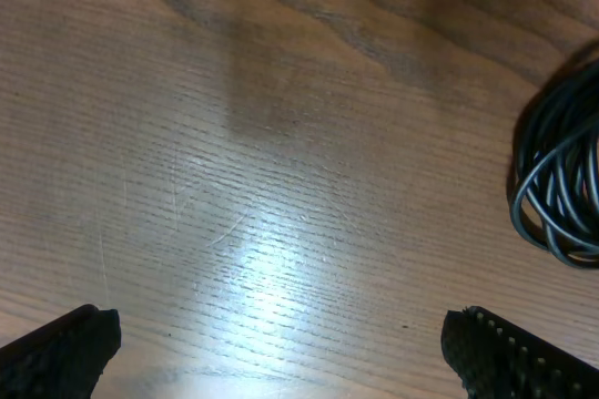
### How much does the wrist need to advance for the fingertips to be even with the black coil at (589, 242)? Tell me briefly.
Roughly 61 millimeters ahead of the tips.

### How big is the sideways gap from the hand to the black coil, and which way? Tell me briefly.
Should be 134 millimeters to the right.

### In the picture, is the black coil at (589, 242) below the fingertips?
No.

